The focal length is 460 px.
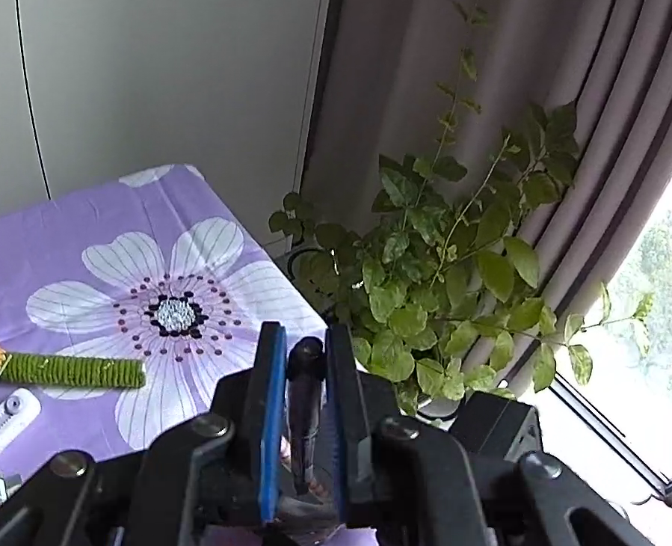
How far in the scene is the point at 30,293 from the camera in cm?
35.3

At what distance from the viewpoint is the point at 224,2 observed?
61.4 cm

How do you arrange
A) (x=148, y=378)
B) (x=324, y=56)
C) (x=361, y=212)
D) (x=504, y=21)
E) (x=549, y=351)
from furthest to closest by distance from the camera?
1. (x=361, y=212)
2. (x=324, y=56)
3. (x=549, y=351)
4. (x=504, y=21)
5. (x=148, y=378)

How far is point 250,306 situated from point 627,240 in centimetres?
53.3

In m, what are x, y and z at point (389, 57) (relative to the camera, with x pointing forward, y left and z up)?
(0.766, -0.101, 0.389)

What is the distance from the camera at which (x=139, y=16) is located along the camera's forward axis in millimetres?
541

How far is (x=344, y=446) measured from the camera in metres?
0.08

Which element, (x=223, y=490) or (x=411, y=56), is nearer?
(x=223, y=490)

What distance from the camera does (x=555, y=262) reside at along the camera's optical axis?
0.68 m

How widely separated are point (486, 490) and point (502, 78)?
66.3 centimetres

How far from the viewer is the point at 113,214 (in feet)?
1.46

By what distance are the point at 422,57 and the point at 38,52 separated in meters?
0.61

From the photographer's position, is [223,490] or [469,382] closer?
[223,490]

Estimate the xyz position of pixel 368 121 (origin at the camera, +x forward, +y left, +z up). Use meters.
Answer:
(0.871, -0.067, 0.297)

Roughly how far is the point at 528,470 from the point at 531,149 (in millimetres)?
623

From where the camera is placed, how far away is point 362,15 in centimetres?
76.3

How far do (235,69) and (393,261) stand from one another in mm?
427

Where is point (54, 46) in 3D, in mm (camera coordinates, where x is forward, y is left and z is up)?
(484, 386, 301)

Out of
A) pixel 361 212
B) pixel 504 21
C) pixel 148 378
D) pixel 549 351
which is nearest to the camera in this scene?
pixel 148 378

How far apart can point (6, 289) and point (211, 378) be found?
21.8 centimetres

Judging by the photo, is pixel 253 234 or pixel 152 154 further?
pixel 253 234

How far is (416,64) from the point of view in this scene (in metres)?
0.72

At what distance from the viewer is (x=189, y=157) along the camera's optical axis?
78.3 cm
